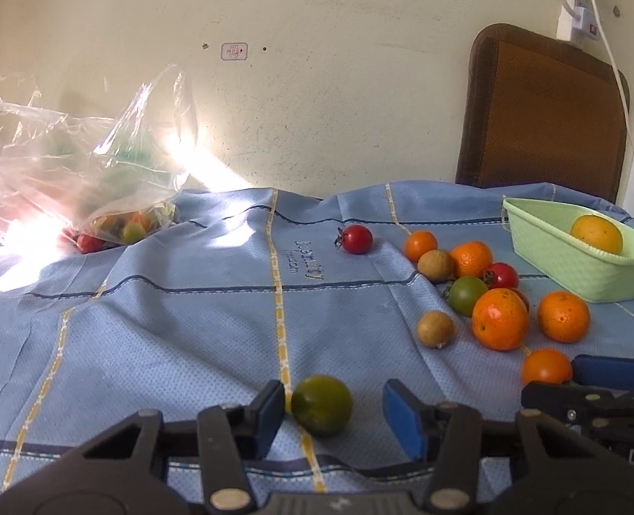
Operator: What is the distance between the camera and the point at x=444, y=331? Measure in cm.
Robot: 20.7cm
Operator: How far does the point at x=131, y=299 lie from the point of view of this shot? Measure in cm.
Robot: 23.8cm
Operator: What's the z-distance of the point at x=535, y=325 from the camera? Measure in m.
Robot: 0.231m
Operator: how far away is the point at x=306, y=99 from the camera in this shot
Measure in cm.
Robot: 46.0cm
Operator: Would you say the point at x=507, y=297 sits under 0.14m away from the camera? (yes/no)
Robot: no
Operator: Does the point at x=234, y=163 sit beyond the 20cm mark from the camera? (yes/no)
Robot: yes
